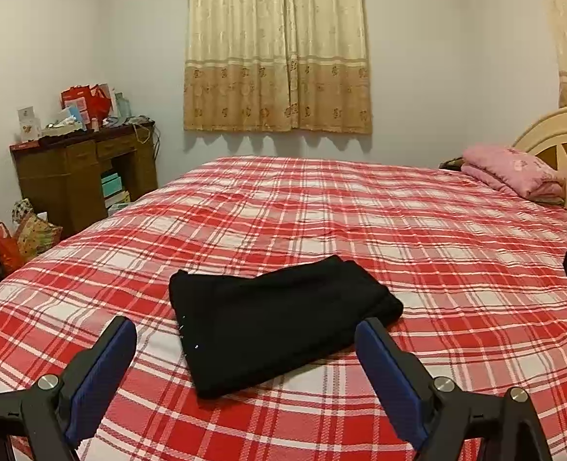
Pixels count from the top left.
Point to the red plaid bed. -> (412,250)
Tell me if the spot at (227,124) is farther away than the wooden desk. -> yes
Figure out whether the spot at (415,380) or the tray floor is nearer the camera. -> not visible
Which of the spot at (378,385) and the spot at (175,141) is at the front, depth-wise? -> the spot at (378,385)
